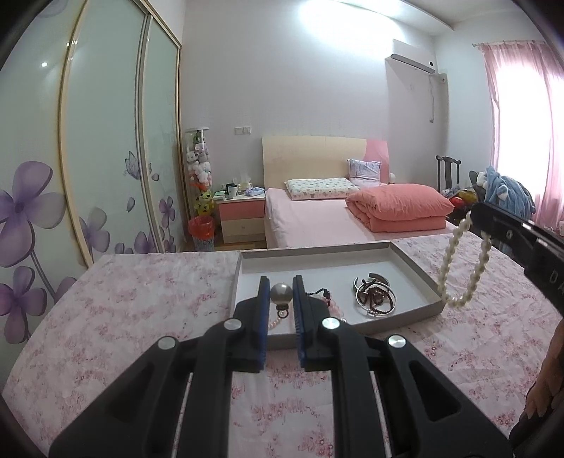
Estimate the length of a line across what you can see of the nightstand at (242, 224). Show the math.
Physical size ~ 46.3 cm
Endpoints: (240, 195), (244, 241)
Apparent size = sqrt((244 - 240)**2 + (241 - 195)**2) = 46 px
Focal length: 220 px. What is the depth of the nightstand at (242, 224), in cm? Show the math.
Distance = focal length * physical size / apparent size = 220 * 46.3 / 46 = 221.4 cm
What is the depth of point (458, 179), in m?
2.07
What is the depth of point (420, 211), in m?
1.20
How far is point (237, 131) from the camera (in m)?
2.08
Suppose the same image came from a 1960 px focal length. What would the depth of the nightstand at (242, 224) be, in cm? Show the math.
Distance = focal length * physical size / apparent size = 1960 * 46.3 / 46 = 1972.8 cm
